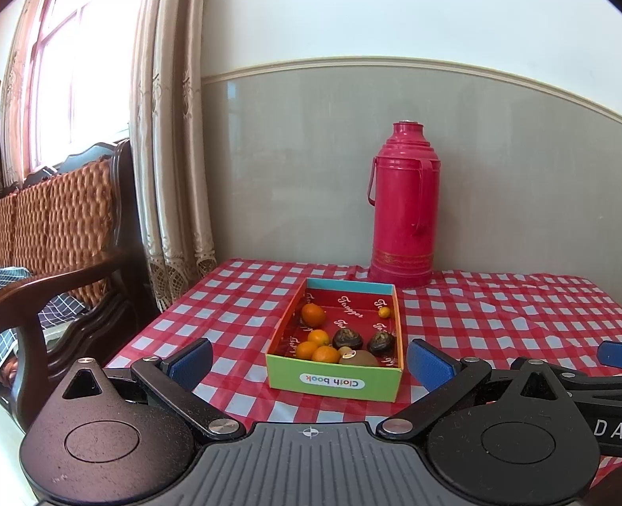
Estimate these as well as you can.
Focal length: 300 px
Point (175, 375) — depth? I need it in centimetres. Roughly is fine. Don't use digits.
Nine centimetres
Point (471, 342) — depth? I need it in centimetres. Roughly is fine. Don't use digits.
Forty-three centimetres
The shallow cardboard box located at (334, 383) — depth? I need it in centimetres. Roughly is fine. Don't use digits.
Thirty-two centimetres
